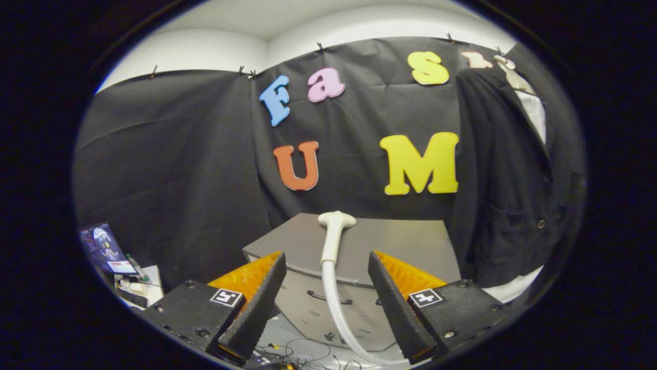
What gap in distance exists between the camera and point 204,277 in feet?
2.224

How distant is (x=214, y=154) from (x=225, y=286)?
37.28 inches

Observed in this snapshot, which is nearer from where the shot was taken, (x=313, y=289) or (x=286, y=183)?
(x=313, y=289)

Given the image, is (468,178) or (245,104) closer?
(468,178)

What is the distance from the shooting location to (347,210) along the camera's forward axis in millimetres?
890

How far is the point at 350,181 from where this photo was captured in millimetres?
845

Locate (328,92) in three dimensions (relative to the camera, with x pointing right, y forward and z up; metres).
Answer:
(-0.004, 0.758, 0.534)

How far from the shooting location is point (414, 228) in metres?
0.459

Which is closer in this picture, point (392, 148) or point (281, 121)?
point (392, 148)

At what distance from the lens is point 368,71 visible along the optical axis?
2.174ft

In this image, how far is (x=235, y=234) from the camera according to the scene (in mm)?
892

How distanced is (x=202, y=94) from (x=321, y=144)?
80.7cm

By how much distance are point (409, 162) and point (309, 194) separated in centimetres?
54.4

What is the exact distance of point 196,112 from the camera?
0.661m

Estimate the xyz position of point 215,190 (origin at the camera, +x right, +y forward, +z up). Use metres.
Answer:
(-0.620, 0.806, -0.035)

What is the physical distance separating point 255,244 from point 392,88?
0.888 m

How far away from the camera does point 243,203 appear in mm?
944
